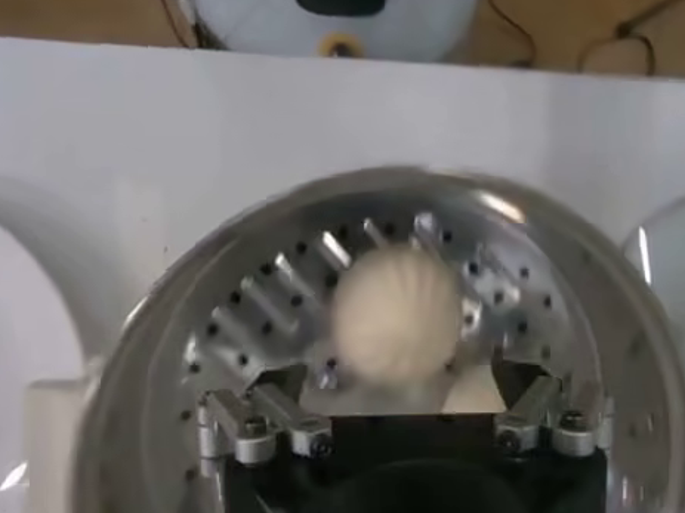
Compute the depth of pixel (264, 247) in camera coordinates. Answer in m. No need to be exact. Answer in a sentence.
Pixel (264, 247) sits 0.28 m from the camera.
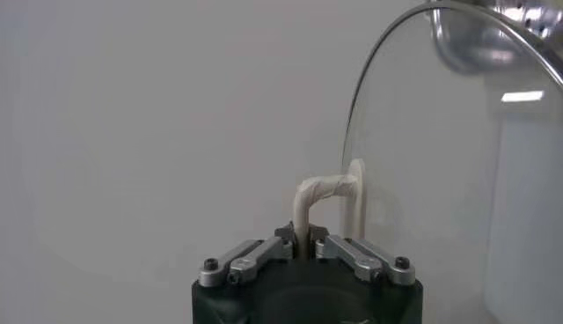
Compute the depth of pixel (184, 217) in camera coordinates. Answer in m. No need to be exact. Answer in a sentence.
Pixel (184, 217) sits 0.57 m from the camera.
